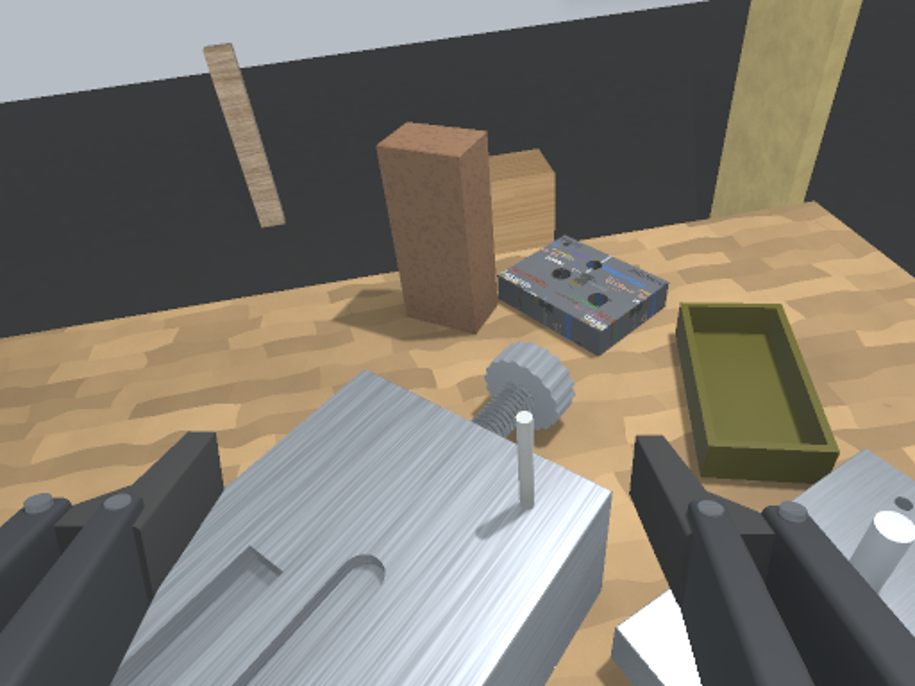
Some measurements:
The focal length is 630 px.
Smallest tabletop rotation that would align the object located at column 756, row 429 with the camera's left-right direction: 82 degrees
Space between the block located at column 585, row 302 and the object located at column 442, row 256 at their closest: 6 mm
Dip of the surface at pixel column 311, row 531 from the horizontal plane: 0 degrees
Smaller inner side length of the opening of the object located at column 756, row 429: 51 mm
